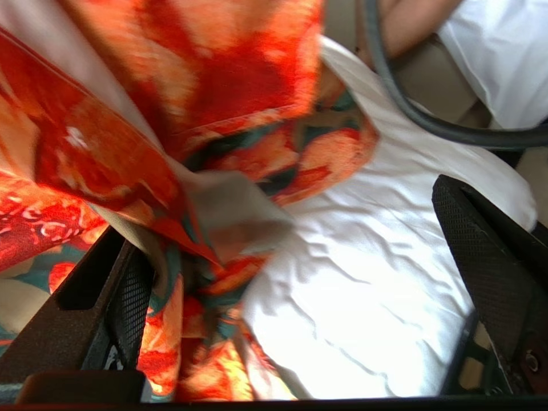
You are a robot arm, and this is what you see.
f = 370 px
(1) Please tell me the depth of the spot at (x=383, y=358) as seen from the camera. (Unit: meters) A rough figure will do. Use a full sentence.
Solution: The spot at (x=383, y=358) appears at a camera distance of 0.37 m.
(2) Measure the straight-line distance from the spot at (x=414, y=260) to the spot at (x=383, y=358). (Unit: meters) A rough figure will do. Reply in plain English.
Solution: Straight-line distance, the spot at (x=414, y=260) to the spot at (x=383, y=358): 0.12 m.
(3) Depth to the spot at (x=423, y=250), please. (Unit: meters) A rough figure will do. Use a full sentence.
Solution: The range from the camera to the spot at (x=423, y=250) is 0.42 m.
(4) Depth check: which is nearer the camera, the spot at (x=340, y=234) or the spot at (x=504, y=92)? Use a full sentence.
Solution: Of the two, the spot at (x=340, y=234) and the spot at (x=504, y=92), the one nearest the camera is the spot at (x=340, y=234).
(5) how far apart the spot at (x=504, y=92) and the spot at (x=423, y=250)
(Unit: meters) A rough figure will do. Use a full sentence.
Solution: The estimated distance from the spot at (x=423, y=250) to the spot at (x=504, y=92) is 0.75 m.
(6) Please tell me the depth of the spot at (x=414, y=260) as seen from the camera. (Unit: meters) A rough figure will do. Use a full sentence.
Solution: The range from the camera to the spot at (x=414, y=260) is 0.42 m.
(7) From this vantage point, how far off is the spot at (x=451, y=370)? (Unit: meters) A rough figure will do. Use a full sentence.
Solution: As far as I can tell, the spot at (x=451, y=370) is 0.37 m from the camera.
